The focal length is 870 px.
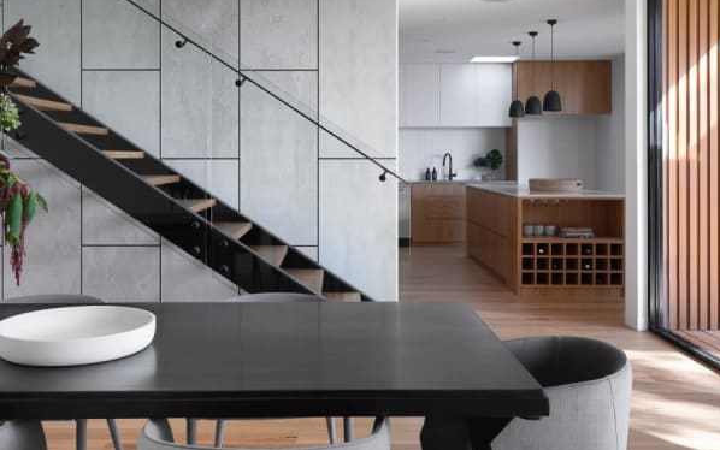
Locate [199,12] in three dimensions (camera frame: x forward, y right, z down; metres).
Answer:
(6.09, -1.13, -1.49)

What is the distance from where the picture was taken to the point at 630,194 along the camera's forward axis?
247 inches

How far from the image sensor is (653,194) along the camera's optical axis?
6.16 meters

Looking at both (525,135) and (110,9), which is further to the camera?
(525,135)

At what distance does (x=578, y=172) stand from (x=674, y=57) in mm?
6351

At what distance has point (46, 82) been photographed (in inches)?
233

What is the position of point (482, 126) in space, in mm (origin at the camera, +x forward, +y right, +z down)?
(12880, 1817, -1458)

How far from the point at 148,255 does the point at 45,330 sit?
3.90 m

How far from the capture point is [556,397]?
1.96 m

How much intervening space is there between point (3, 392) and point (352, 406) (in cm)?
63

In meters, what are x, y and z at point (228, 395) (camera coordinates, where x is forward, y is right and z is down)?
(1.58, -0.24, 0.31)

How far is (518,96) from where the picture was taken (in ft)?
39.0

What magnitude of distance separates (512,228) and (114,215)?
390 centimetres

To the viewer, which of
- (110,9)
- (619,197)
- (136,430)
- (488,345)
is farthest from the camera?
(619,197)

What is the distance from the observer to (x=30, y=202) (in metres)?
2.12

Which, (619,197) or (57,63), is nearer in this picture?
(57,63)

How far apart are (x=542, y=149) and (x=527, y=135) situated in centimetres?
29

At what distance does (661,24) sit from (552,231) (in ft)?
8.62

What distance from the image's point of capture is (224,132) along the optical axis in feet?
19.3

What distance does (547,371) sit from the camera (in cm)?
242

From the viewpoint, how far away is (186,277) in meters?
5.89

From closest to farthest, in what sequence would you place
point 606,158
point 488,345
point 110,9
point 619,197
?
point 488,345 → point 110,9 → point 619,197 → point 606,158

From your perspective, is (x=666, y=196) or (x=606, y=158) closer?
(x=666, y=196)
